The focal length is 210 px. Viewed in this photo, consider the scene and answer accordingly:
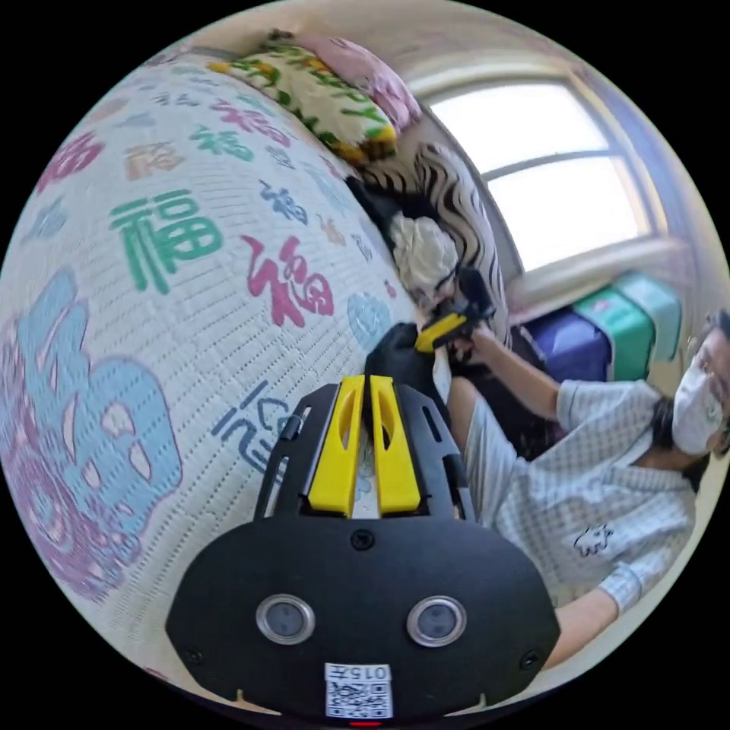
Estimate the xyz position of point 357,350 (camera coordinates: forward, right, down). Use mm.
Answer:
(251, -14, -25)

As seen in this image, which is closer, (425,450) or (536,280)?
(425,450)

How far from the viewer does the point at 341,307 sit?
24.8cm

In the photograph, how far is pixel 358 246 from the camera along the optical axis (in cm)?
35.9

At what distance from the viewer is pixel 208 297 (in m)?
0.115

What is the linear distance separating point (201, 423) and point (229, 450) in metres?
0.023

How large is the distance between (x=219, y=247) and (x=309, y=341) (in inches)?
4.45

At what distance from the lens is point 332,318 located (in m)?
0.227

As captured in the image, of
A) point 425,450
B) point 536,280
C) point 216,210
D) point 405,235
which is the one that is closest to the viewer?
point 425,450

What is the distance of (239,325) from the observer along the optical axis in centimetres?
13.2

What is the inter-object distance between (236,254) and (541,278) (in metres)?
1.402

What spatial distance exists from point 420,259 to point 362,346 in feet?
1.359

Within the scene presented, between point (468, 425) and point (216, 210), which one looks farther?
point (468, 425)

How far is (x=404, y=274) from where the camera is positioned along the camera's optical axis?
54.9 cm

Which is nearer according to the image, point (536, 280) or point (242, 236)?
point (242, 236)

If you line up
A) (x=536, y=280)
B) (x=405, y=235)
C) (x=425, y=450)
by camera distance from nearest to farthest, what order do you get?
(x=425, y=450), (x=405, y=235), (x=536, y=280)

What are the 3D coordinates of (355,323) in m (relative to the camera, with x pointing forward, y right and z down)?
(0.264, -0.017, -0.061)

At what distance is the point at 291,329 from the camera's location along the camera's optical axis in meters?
0.173

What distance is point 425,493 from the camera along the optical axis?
6.2 centimetres

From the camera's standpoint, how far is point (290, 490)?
0.204 ft

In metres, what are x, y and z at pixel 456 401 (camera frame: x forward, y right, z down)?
(0.608, 0.262, 0.089)

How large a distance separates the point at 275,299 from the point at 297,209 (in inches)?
6.55

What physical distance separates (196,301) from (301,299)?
0.330 feet
